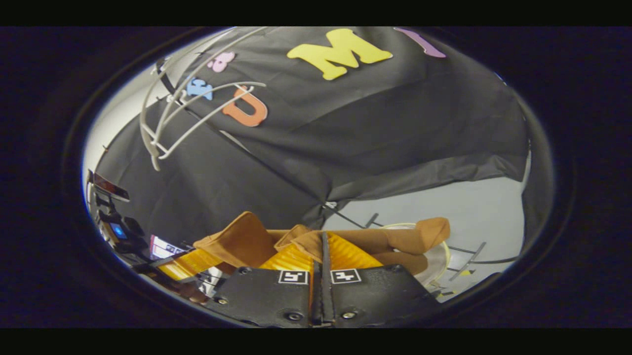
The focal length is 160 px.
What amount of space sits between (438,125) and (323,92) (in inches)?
31.12

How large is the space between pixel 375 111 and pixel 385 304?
42.46 inches

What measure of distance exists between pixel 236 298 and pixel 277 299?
0.020m

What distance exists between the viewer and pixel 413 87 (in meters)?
0.573

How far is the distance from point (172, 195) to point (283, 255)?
125.0 cm

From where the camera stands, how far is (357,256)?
0.337 feet

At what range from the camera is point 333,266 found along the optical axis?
3.68 inches

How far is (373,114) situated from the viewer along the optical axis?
0.868 meters

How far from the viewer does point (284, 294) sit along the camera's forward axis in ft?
0.201

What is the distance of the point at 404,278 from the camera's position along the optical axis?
2.55 inches

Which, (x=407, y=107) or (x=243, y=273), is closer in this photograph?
(x=243, y=273)

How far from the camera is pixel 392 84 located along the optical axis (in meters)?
0.612

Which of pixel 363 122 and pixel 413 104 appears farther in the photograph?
pixel 363 122

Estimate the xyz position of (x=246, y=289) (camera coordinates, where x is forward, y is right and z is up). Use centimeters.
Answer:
(6.2, -3.3, -5.5)

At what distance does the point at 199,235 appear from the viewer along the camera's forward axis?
1.007 m

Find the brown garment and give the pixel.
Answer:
[395,241]

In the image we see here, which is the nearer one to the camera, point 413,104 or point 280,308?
point 280,308

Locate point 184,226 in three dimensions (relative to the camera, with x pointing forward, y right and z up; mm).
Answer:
(936, -975, -293)
